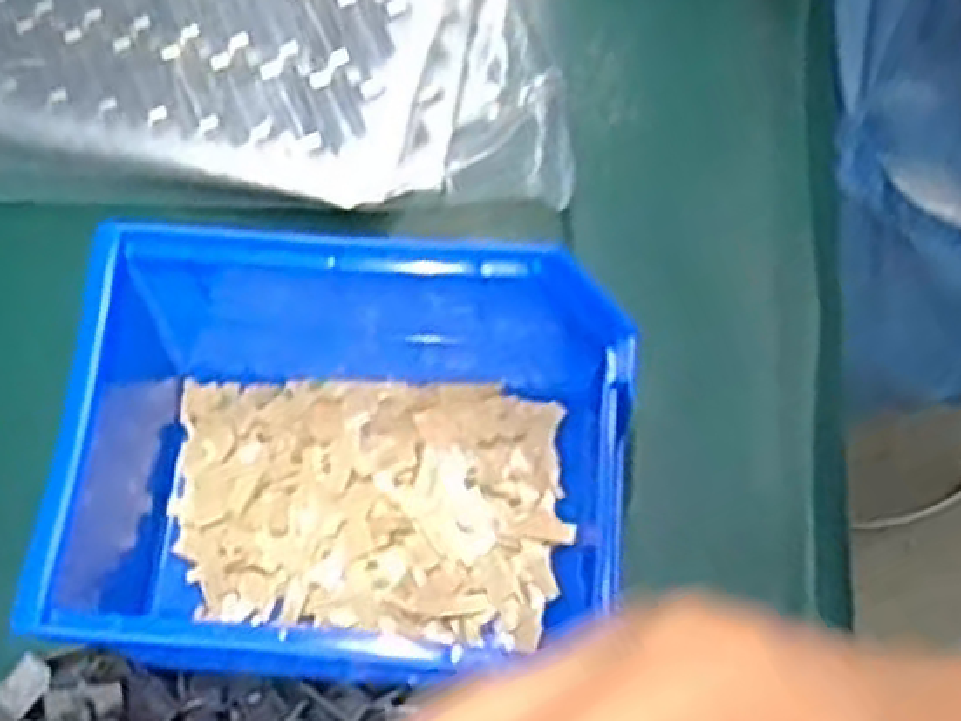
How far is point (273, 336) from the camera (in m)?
0.282
